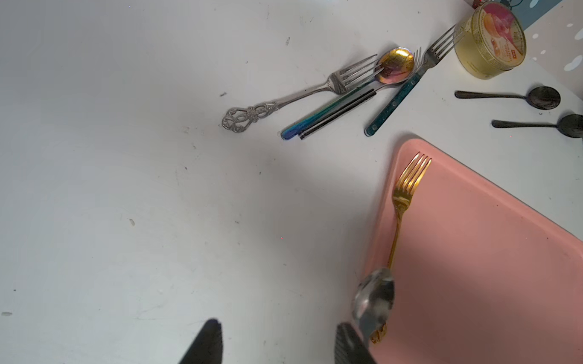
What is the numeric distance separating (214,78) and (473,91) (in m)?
0.38

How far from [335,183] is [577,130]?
18.04 inches

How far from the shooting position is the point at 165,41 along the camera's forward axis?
28.5 cm

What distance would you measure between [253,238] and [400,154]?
8.14 inches

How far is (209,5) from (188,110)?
120mm

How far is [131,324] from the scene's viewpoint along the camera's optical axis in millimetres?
238

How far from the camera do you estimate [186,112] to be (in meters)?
0.28

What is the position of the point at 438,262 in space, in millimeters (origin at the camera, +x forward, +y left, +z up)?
(359, -177, -91)

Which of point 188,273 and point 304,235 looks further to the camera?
point 304,235

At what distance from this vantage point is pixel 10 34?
0.779ft

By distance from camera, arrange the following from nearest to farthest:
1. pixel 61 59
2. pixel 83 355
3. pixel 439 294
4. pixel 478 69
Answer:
1. pixel 83 355
2. pixel 61 59
3. pixel 439 294
4. pixel 478 69

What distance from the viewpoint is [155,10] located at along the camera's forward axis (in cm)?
28.6

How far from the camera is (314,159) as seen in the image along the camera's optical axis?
0.32 m

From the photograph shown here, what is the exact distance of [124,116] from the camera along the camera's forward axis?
261 millimetres

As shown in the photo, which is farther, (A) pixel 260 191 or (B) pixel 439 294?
(B) pixel 439 294

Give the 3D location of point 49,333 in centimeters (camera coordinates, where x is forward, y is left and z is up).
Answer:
(21.9, 18.7, -10.9)

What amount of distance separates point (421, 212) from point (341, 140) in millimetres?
131

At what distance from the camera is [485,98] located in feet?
1.46

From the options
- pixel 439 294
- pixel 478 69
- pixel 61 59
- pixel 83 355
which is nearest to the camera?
pixel 83 355

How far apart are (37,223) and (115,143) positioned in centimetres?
8.4

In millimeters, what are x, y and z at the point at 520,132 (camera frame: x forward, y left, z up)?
(461, -359, 74)

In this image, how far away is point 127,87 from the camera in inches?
10.45

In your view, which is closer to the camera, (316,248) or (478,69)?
(316,248)
